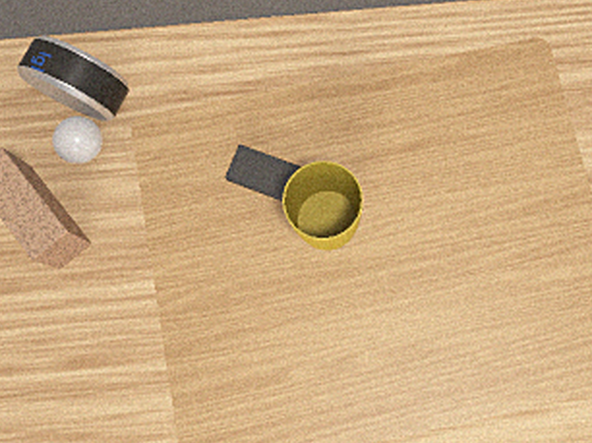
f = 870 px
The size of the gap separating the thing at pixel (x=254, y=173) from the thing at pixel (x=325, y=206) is 1 centimetre.
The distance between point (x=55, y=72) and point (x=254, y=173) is 18 centimetres.
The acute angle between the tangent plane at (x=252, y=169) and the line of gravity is 90 degrees.
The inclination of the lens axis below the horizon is 79 degrees.
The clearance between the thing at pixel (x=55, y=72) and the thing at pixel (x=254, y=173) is 10 centimetres.
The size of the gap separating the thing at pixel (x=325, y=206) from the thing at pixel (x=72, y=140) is 17 centimetres.
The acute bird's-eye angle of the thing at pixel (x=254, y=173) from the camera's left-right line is 22 degrees.
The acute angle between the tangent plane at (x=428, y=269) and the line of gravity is 90 degrees.
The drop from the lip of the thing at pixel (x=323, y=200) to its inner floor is 8 centimetres.
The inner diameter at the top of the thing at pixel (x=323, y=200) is 6 centimetres.
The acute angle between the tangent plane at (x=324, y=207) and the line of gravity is 90 degrees.
